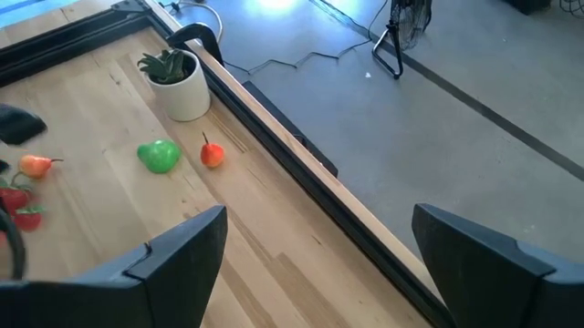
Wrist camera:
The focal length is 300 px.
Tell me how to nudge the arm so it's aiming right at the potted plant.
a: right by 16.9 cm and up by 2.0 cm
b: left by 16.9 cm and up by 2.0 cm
b
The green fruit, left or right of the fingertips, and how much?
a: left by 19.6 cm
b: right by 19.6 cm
a
